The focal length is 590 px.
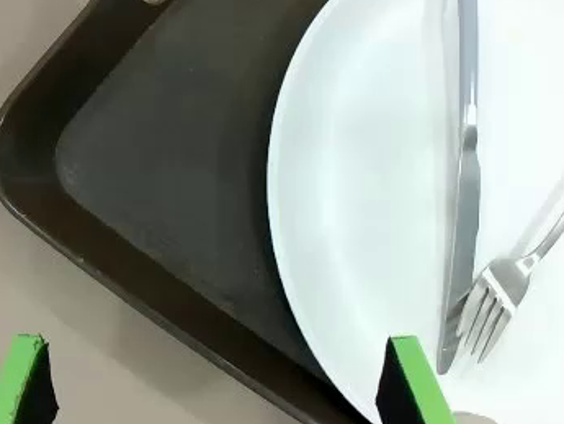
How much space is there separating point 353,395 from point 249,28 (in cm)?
16.5

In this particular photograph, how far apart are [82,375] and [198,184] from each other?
3.68 inches

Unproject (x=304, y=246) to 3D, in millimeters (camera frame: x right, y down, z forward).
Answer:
(9, 14, 241)

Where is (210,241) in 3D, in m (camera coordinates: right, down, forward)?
(-0.030, 0.012, 0.245)

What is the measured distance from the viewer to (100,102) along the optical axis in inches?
9.31

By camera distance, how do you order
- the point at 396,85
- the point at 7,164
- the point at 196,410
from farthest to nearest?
the point at 396,85, the point at 196,410, the point at 7,164

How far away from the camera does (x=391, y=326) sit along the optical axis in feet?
0.834

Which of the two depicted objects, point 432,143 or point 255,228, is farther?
point 432,143

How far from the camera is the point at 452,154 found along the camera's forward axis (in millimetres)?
275

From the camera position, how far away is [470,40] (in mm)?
275

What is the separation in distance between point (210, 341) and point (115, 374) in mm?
43

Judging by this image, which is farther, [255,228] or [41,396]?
[255,228]

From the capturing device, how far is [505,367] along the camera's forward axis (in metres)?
0.269

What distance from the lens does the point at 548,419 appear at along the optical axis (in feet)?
0.887

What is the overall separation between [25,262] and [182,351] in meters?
0.074

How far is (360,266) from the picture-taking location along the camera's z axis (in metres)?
0.253

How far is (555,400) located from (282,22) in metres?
0.232

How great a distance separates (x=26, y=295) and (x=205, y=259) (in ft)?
0.248

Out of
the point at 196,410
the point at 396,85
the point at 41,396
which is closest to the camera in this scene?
the point at 41,396

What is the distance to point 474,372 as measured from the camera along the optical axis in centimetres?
26.4

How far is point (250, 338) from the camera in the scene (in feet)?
0.799

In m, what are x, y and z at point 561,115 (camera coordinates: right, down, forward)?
(0.153, -0.051, 0.296)

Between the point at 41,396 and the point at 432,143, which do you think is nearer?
the point at 41,396
